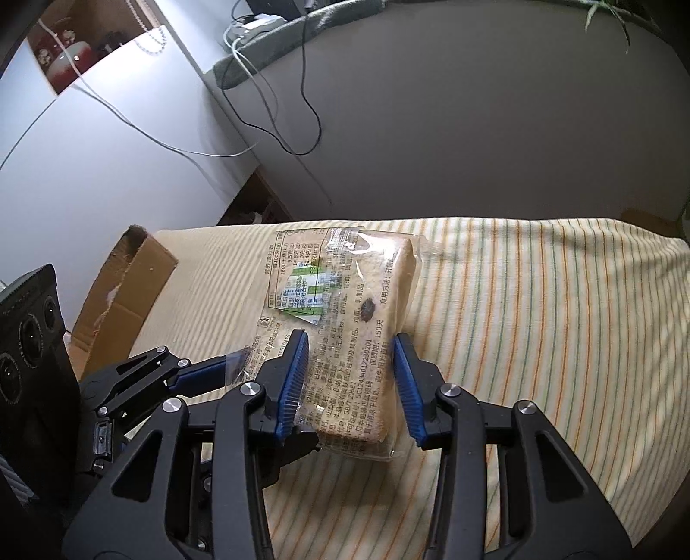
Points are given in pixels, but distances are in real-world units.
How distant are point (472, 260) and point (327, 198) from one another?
0.586 m

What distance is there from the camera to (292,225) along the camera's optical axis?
0.268m

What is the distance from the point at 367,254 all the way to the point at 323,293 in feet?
0.094

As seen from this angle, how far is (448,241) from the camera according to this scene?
7.28 inches

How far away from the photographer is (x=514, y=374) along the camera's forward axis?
12.2cm

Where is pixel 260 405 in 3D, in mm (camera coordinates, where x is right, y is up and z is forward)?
(-28, -43, 75)

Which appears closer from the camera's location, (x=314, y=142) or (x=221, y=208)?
(x=314, y=142)

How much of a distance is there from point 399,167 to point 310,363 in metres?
0.510

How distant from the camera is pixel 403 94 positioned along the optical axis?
1.269ft

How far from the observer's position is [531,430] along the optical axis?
54 mm

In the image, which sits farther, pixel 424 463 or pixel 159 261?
pixel 159 261

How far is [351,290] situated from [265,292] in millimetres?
53

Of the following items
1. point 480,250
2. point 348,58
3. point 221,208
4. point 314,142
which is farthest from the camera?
point 221,208

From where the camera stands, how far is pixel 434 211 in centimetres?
60.3

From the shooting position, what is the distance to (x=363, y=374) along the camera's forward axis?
110 millimetres

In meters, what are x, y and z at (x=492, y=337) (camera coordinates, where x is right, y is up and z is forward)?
(0.087, -0.039, 0.139)

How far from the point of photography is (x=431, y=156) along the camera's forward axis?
0.480 metres

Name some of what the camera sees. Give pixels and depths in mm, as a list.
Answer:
- box [125, 293]: 254 mm
